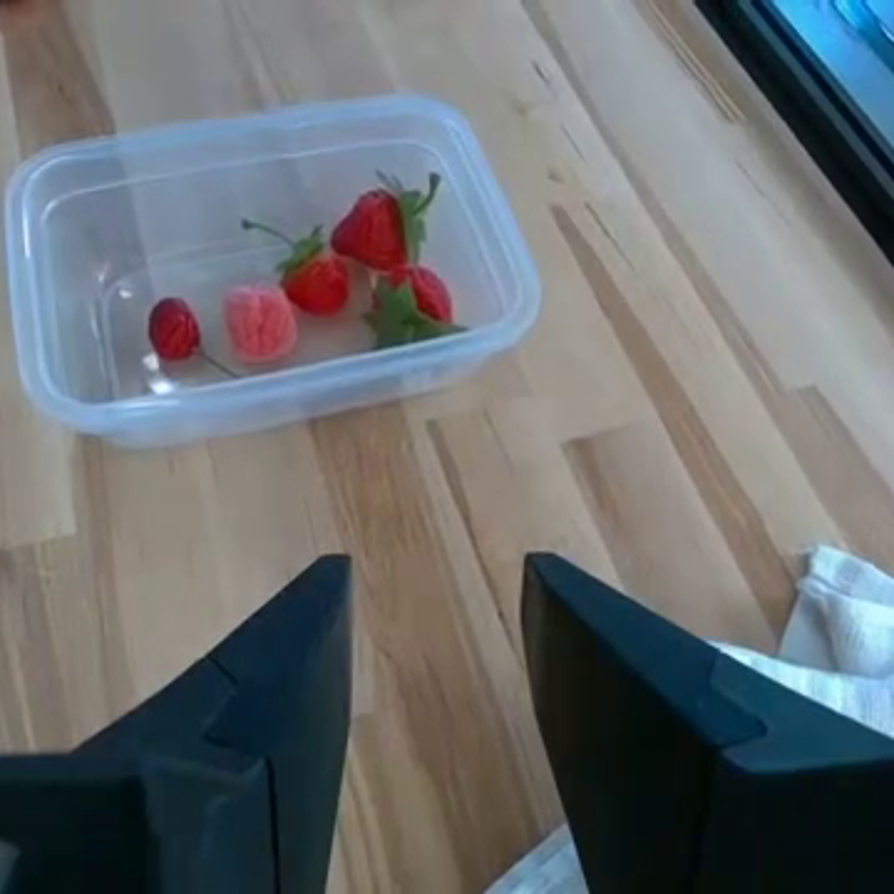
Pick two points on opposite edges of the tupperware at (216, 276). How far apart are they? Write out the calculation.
True size ~ 18.1 cm
Endpoints: (12, 310), (517, 228)
Size in pixels = sqrt((517 - 12)**2 + (310 - 228)**2) = 512 px
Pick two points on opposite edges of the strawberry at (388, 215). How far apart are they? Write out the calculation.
True size ~ 3.1 cm
Endpoints: (353, 204), (424, 227)
Size in pixels = sqrt((424 - 353)**2 + (227 - 204)**2) = 75 px
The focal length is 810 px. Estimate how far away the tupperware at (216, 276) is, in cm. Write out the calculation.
Distance = focal length * true size / size in pixels = 810 * 18.1 / 512 = 28.6 cm
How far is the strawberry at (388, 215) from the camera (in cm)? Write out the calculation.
Distance = focal length * true size / size in pixels = 810 * 3.1 / 75 = 33.5 cm
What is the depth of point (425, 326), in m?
0.323
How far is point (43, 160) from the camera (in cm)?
28.9
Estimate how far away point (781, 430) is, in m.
0.321
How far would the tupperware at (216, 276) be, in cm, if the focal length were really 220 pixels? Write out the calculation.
Distance = focal length * true size / size in pixels = 220 * 18.1 / 512 = 7.8 cm
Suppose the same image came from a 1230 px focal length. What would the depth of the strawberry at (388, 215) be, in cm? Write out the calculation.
Distance = focal length * true size / size in pixels = 1230 * 3.1 / 75 = 50.8 cm
